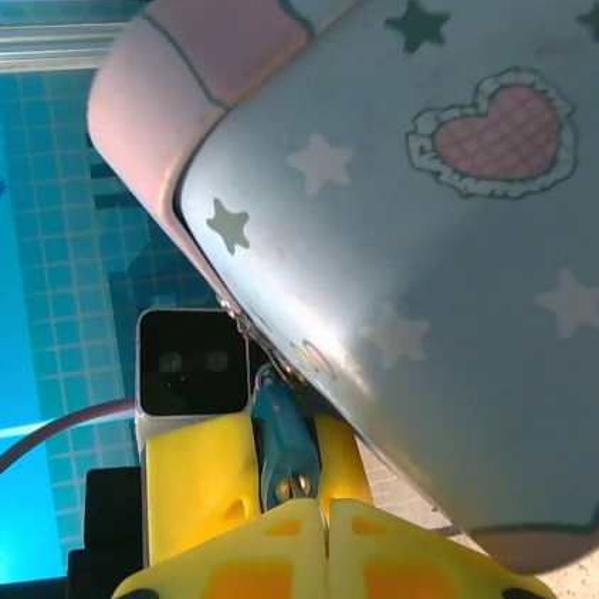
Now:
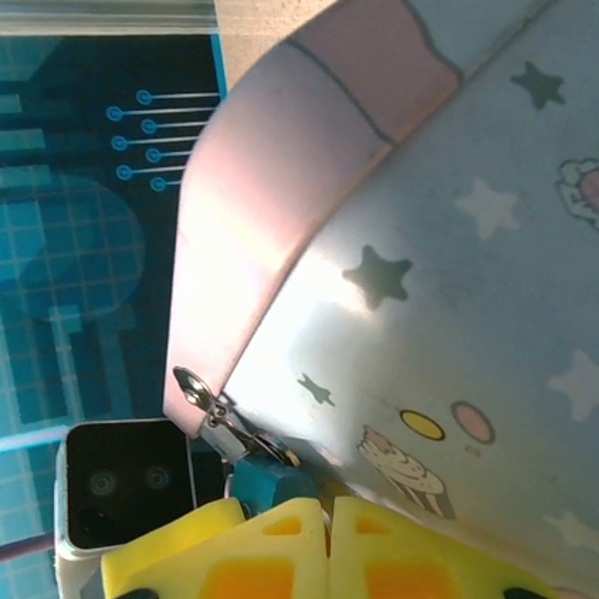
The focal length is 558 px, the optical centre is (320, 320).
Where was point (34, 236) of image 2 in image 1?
[141, 234]
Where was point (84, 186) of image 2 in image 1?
hidden
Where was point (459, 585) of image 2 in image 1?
on the gripper
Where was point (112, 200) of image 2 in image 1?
hidden
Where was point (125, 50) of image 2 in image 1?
hidden
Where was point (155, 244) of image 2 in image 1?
hidden
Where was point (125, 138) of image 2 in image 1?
hidden
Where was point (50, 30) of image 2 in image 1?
hidden
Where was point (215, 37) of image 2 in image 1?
hidden
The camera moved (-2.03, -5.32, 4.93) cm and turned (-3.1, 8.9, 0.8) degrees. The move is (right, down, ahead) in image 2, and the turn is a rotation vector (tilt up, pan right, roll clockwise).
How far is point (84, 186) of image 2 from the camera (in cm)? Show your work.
Match in image 1: hidden, so can't triangulate
Depth ~ 67.9 cm
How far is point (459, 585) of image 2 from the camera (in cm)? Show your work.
Match in image 1: it moves with the camera, so can't triangulate
Depth ~ 6.5 cm
